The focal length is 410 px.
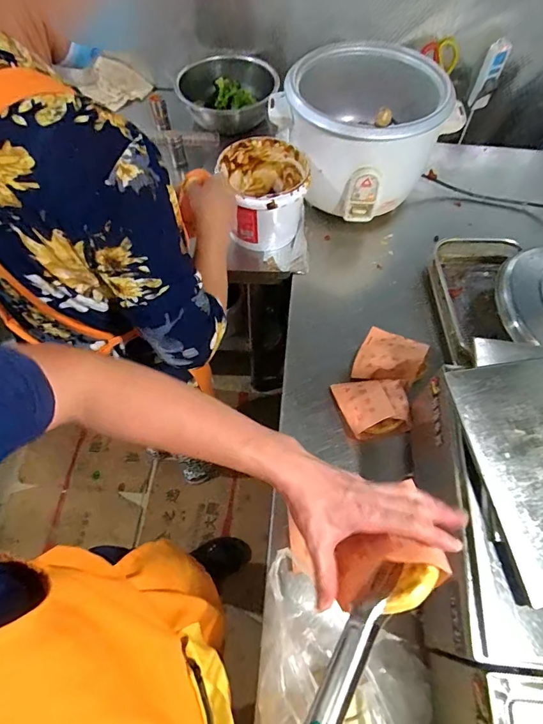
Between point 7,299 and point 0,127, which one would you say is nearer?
point 0,127

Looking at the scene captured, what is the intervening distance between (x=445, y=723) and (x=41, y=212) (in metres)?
0.71

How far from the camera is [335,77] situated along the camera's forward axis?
0.83m

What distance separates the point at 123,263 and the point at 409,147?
0.59 m

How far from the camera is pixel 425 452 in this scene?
27.13 inches

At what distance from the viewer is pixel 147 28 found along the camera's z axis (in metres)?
1.03

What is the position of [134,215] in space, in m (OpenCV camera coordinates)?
(-0.133, -0.142, 0.399)

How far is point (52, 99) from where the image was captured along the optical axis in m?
0.34

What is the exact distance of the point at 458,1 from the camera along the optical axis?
0.92m

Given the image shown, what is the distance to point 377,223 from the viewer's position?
93.3cm

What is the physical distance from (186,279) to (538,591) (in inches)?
19.86

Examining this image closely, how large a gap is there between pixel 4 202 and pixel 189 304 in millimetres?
199

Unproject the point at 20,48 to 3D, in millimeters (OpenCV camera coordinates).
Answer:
(-214, -266, 351)

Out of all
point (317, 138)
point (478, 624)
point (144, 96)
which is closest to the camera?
point (478, 624)

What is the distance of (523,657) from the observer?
16.63 inches

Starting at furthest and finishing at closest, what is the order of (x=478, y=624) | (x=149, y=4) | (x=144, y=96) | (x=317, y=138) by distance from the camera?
(x=144, y=96)
(x=149, y=4)
(x=317, y=138)
(x=478, y=624)

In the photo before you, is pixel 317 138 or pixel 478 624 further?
pixel 317 138

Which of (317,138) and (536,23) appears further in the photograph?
(536,23)

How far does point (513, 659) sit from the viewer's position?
42.2 centimetres

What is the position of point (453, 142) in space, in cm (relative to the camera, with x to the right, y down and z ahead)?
(49.1, -59.1, 111.1)

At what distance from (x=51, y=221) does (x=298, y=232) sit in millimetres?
601

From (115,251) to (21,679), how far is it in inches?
13.18

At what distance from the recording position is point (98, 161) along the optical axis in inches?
14.21
